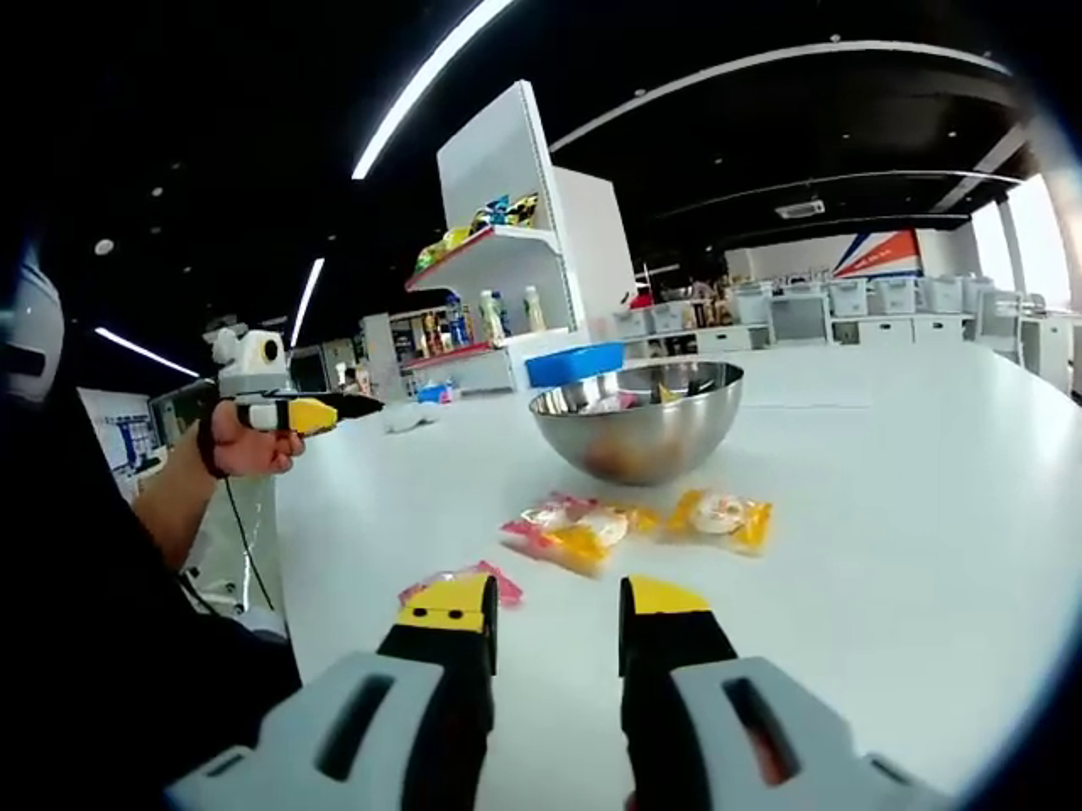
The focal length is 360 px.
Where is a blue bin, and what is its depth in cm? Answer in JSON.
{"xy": [553, 370], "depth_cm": 102.5}
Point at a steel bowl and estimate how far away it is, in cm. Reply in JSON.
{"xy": [648, 423], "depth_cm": 23.6}
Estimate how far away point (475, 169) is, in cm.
138.3
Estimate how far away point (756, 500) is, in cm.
23.8
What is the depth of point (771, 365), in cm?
70.8
